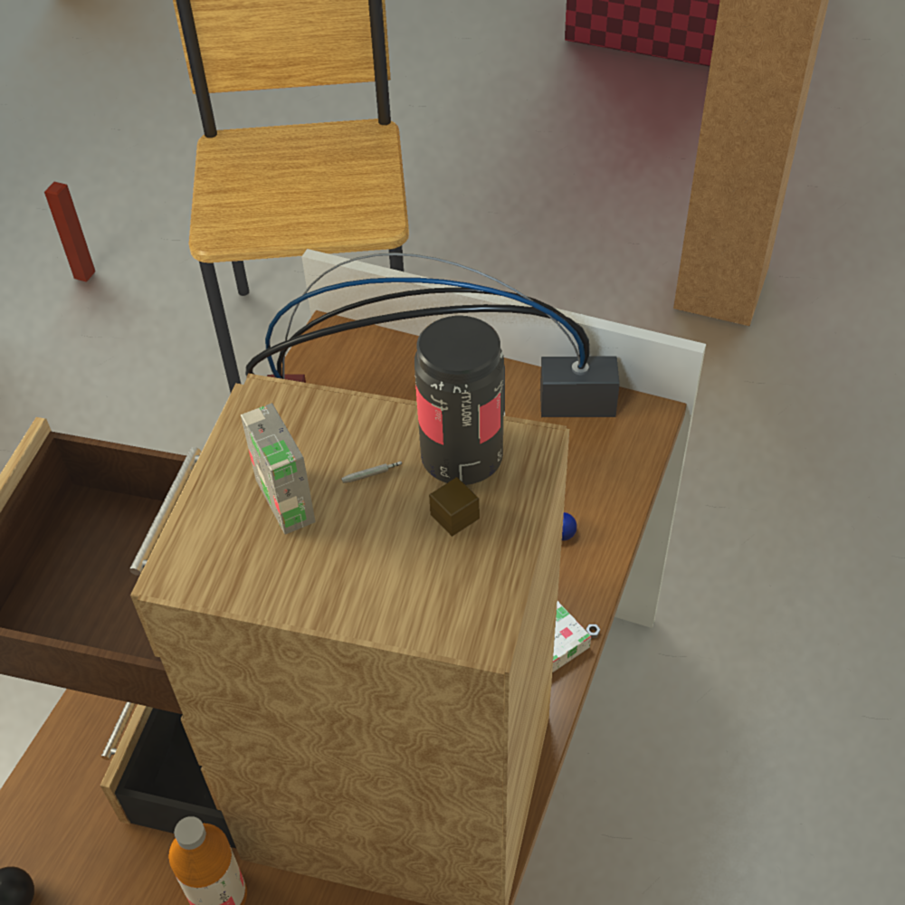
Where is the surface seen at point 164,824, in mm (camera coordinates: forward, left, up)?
(1424, 337, -434)

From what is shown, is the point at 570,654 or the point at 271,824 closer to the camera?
the point at 271,824

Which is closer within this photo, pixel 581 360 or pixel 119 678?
pixel 119 678

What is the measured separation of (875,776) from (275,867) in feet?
3.942

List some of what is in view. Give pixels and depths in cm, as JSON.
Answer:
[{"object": "jar", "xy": [460, 398], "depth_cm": 98.6}, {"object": "block", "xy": [454, 506], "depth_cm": 102.5}]

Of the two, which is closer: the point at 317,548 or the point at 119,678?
the point at 317,548

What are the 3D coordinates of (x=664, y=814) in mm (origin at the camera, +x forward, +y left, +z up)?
(2108, -367, -627)

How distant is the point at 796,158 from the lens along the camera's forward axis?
3301 millimetres

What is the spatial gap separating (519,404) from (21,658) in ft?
3.009

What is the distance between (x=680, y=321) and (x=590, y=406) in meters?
1.141

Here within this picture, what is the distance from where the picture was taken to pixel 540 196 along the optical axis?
3.223 meters

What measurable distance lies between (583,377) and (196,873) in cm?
89.3

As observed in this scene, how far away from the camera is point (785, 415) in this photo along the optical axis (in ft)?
8.856

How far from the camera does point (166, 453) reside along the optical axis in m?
1.288

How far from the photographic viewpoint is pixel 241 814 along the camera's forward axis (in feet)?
4.317

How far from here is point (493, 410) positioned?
3.333 ft

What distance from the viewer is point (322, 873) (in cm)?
139.2

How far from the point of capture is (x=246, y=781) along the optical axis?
124.2 cm
